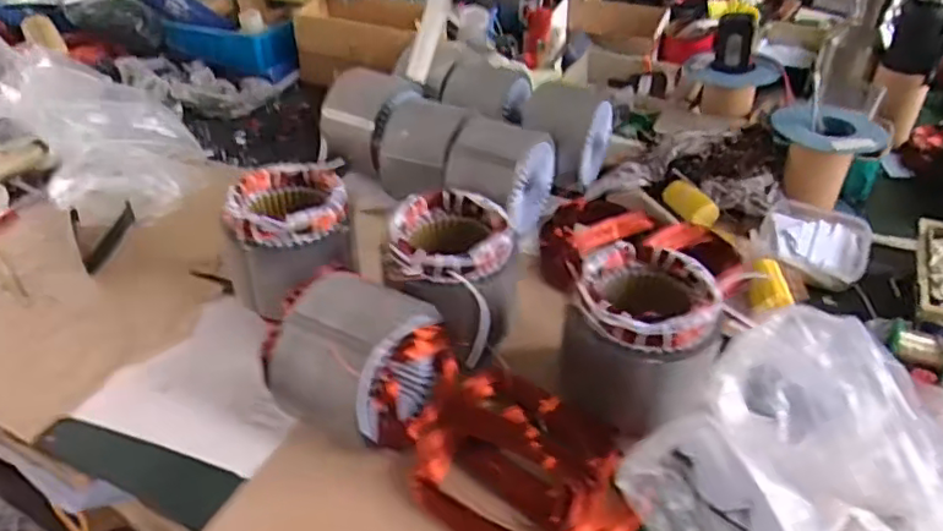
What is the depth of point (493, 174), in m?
0.95
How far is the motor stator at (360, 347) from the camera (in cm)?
71.2
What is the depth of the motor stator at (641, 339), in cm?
73.7
